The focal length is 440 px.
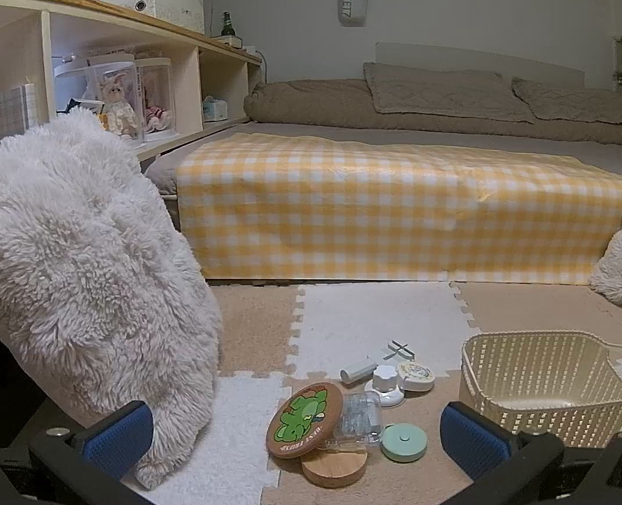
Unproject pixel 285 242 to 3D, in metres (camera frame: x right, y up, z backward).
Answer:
(-0.047, 0.018, -0.786)

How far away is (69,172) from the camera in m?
0.362

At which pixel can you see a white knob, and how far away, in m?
[387, 382], 0.484 m

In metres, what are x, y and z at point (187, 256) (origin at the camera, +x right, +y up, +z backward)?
(-0.152, -0.003, -0.521)

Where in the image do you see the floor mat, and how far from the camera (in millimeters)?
(374,321), 673 millimeters

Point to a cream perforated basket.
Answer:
[549,391]

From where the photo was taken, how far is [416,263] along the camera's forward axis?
789 mm

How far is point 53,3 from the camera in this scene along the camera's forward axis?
0.441m

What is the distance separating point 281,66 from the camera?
199.7cm

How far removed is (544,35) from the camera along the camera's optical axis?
185.2 cm

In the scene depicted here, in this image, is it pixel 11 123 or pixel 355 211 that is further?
pixel 355 211

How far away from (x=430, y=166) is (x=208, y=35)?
168.8 cm

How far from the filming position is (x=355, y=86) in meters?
1.824

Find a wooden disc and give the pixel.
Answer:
(334, 469)

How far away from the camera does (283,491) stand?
369 mm

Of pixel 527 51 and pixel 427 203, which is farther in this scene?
pixel 527 51

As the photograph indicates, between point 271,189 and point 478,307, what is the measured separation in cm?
40.9

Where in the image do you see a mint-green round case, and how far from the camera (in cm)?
[404, 442], 41.0 cm

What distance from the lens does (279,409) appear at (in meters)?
0.485

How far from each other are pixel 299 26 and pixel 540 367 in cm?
195.3

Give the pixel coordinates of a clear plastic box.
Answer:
(359, 417)

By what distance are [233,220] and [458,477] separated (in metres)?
0.564

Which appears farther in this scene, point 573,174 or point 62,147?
point 573,174
